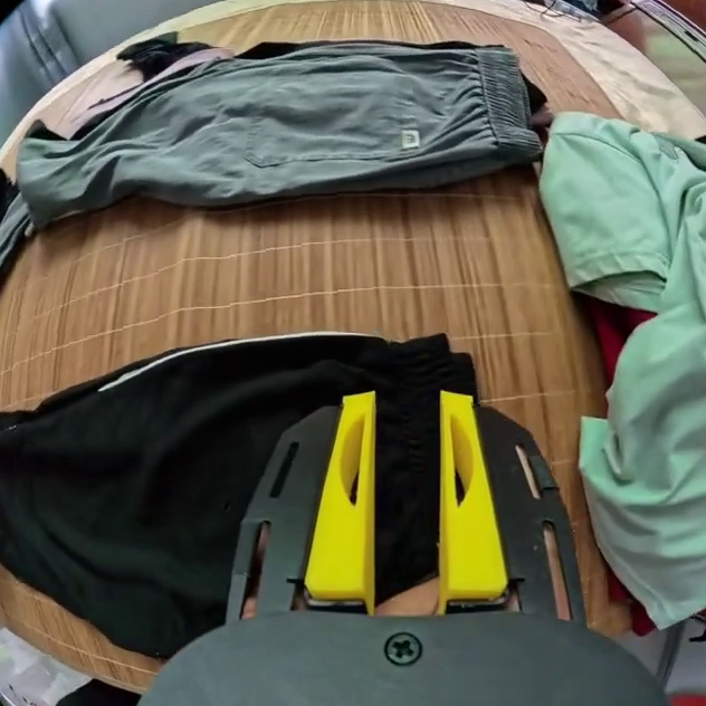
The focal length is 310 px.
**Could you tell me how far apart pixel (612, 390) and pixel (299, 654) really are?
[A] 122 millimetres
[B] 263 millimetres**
[B] 263 millimetres

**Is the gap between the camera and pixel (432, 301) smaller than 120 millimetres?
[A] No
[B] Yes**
[A] No

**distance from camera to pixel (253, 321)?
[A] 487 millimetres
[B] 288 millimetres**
[B] 288 millimetres

